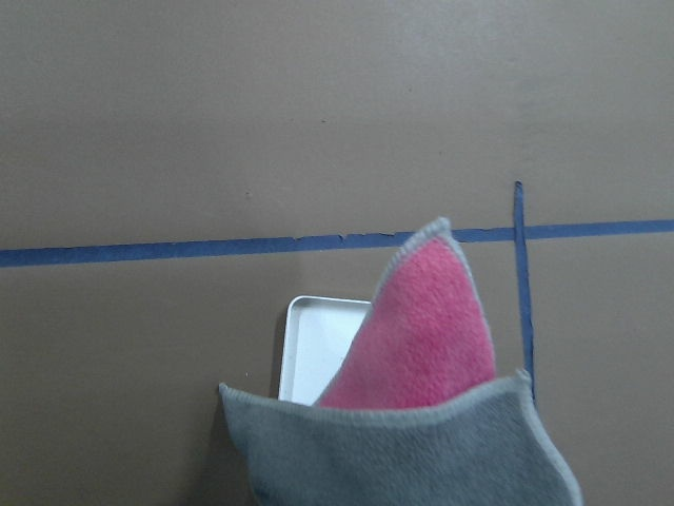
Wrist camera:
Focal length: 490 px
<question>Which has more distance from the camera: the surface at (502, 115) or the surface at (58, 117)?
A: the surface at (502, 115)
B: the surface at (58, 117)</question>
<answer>A</answer>
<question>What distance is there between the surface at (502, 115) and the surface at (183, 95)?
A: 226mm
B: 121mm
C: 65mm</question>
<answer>A</answer>
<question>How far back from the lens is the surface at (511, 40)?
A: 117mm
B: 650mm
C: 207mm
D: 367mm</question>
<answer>D</answer>
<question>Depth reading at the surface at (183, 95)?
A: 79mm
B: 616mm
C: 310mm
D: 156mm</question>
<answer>C</answer>
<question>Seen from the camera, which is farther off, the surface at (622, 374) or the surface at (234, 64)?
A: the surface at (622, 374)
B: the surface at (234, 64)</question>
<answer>A</answer>
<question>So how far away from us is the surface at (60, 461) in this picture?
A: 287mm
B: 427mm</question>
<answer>A</answer>
